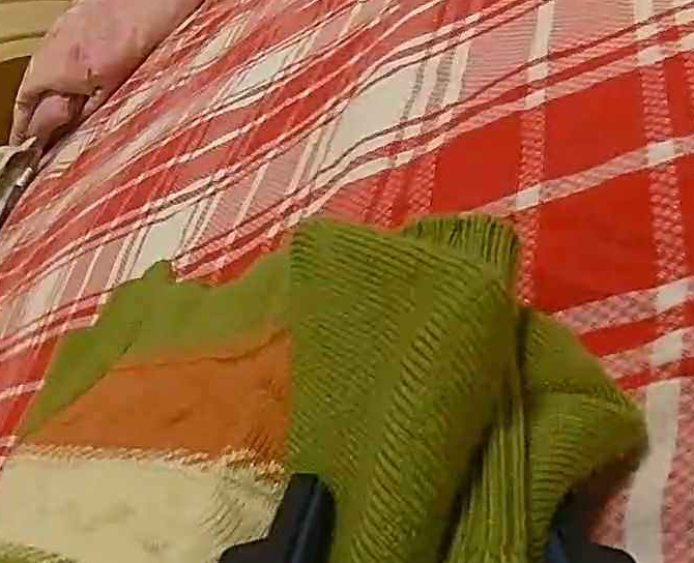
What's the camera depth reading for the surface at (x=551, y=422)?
10.0 cm.

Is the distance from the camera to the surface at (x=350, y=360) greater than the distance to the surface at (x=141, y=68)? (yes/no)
No.

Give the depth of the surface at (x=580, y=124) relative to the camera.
16.9 cm.

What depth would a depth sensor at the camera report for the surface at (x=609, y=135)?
15.8 cm.

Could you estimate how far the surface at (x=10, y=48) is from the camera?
132.9 cm.

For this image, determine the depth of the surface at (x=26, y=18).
136.3 cm.

